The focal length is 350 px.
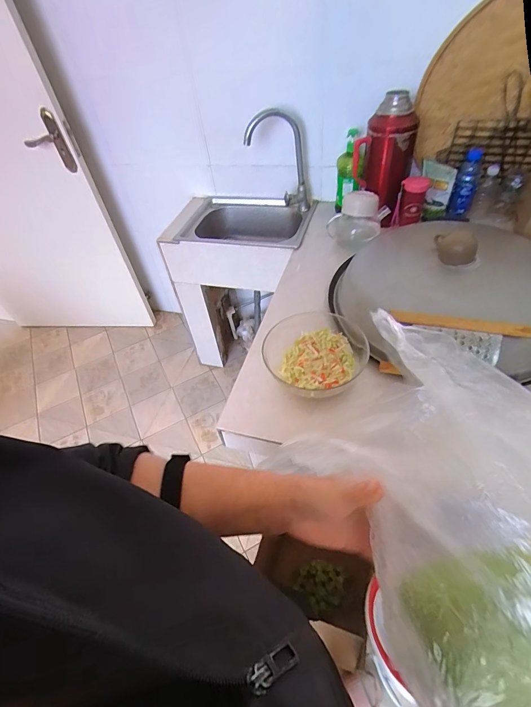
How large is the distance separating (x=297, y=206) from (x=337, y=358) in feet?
2.47

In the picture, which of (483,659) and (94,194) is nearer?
(483,659)

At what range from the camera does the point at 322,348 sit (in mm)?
810

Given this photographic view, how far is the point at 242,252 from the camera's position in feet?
4.16

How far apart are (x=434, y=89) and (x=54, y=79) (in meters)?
1.11

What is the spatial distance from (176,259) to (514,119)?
1136 millimetres

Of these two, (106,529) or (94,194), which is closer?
(106,529)

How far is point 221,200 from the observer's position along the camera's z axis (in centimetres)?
137.6

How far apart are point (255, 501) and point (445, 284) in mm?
683

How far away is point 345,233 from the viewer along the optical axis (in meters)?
1.11

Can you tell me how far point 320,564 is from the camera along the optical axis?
1.10 m

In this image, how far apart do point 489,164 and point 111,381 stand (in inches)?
67.86

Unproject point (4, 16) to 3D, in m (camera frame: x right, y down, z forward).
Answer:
(-0.696, -0.899, 0.942)

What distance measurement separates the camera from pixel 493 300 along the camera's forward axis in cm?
77.6

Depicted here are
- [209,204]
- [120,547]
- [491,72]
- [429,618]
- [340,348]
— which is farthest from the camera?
[209,204]

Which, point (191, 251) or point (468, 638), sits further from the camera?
point (191, 251)

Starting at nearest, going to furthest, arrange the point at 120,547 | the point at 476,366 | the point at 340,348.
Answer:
the point at 120,547 < the point at 476,366 < the point at 340,348

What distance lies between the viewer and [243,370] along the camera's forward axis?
83.8cm

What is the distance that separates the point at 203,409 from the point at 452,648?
1.44 m

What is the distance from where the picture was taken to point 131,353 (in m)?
1.83

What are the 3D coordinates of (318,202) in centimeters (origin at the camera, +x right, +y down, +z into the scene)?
(19.7, -56.6, 132.1)

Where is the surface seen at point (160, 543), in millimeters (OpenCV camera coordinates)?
(-58, 105, 196)

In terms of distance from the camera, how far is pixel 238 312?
67.53 inches
